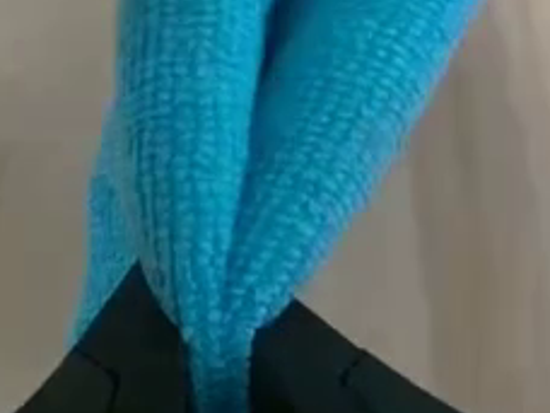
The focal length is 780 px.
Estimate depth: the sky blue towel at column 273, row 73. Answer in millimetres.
98 mm

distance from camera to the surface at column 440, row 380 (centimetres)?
16.6 cm

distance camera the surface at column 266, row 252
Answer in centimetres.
9.0 cm

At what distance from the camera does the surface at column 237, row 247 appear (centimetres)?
9.0 cm

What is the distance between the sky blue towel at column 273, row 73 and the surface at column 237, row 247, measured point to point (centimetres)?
2.3 cm

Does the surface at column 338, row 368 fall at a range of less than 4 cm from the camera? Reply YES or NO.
NO

